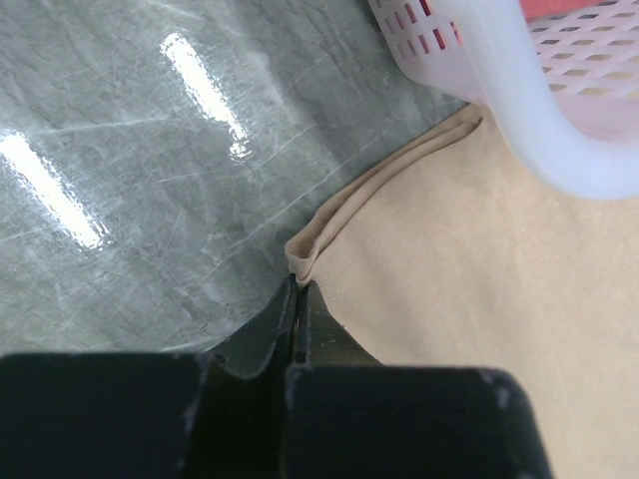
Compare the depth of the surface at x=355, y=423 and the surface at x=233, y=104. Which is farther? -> surface at x=233, y=104
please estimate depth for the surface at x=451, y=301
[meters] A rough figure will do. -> 0.21
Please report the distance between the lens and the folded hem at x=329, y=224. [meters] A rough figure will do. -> 0.18
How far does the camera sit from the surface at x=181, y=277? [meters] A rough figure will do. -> 0.17
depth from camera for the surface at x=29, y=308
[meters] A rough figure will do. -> 0.16
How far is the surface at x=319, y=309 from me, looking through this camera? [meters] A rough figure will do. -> 0.11
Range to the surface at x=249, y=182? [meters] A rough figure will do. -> 0.17
